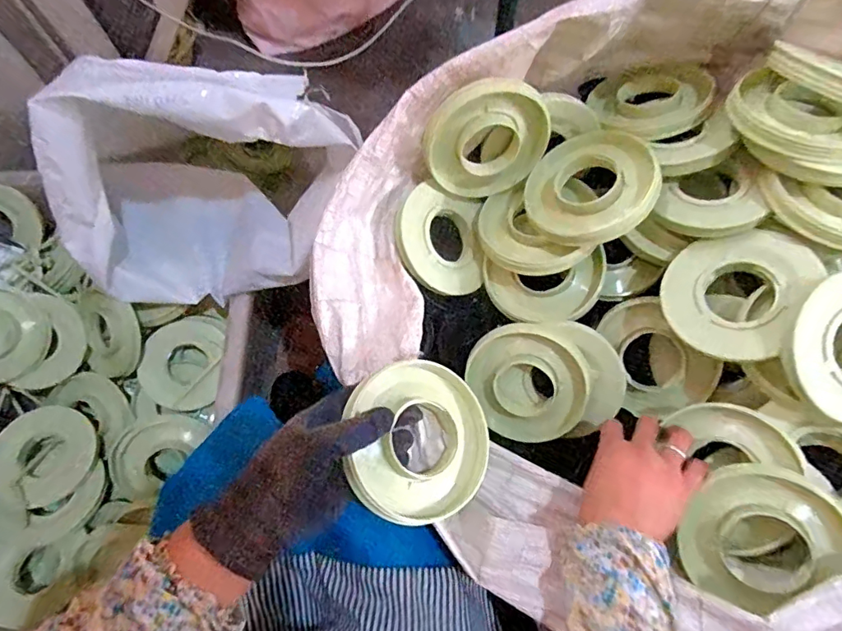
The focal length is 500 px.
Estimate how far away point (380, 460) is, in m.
0.41
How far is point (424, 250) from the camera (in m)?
0.55
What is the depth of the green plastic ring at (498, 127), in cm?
52.3
